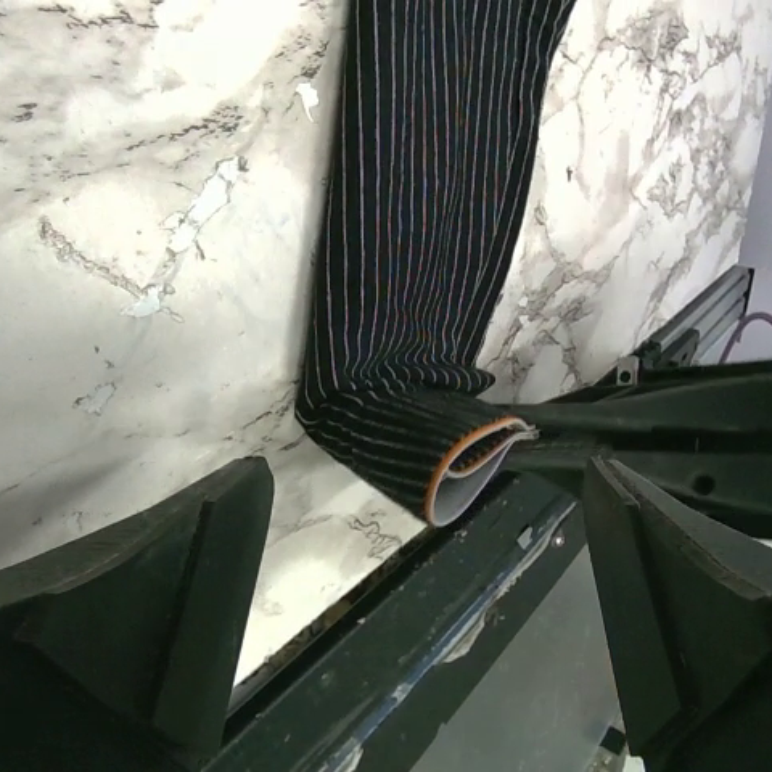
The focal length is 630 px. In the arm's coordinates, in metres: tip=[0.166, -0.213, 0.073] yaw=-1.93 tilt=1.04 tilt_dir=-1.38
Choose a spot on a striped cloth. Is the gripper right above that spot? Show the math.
Striped cloth: at (443, 87)
Going straight down, the gripper lands at: (251, 410)
Offset right in the picture ≈ 0.081 m
Offset up in the picture ≈ 0.086 m
Picture right, in the arm's axes = (cos(yaw), sin(yaw)) = (cos(-1.93), sin(-1.93)) = (-0.352, -0.936)
Picture up, in the arm's axes = (-sin(yaw), cos(yaw)) = (0.936, -0.352)
Move = offset right × picture right + offset up × picture up = 0.081 × (-0.352, -0.936) + 0.086 × (0.936, -0.352) = (0.052, -0.106) m
New position = tip + move = (0.166, -0.213) + (0.052, -0.106) = (0.218, -0.319) m
Length of the move = √(0.052² + (-0.106)²) = 0.118 m
Lined up (within 0.02 m)? 0.118 ≥ 0.02, so no
